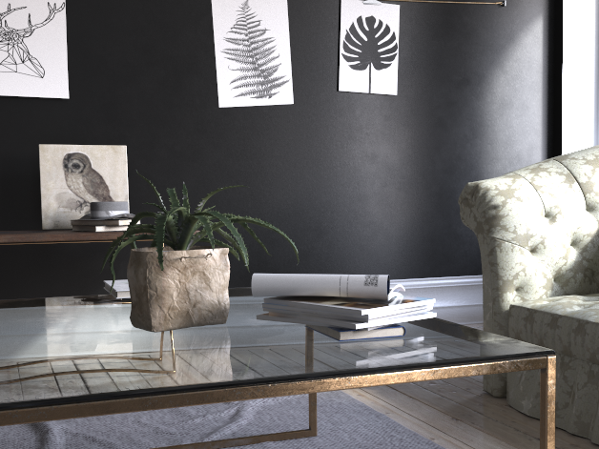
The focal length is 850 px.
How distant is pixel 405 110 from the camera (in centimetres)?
547

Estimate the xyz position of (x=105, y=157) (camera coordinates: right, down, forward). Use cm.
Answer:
(-102, -35, 457)

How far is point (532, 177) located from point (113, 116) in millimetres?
2400

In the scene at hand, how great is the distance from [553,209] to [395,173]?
187 centimetres

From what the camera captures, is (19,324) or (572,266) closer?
(19,324)

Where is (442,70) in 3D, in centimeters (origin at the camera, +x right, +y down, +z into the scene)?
(94, -101, 554)

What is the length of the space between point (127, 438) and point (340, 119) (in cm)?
279

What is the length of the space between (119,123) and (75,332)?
2982 millimetres

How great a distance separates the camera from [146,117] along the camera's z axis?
16.2 ft

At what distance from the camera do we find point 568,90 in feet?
18.9

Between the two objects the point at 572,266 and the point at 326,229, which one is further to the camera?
the point at 326,229

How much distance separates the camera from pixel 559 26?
18.9ft

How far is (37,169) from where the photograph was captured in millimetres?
4739

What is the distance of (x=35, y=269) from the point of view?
4752 millimetres

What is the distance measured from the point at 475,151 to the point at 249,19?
5.68ft

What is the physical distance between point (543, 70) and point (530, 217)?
2.51 metres

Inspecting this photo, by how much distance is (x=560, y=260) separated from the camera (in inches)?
143

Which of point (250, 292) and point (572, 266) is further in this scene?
point (572, 266)

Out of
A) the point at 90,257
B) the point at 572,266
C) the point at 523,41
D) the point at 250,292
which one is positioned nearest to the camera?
the point at 250,292

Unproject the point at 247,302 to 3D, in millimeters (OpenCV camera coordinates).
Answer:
(-155, 236, 2552)

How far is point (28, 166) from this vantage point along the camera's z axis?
4.72m

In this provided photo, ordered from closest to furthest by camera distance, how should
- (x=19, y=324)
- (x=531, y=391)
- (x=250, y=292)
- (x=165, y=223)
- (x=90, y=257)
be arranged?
1. (x=165, y=223)
2. (x=19, y=324)
3. (x=250, y=292)
4. (x=531, y=391)
5. (x=90, y=257)

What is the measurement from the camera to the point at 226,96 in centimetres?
507
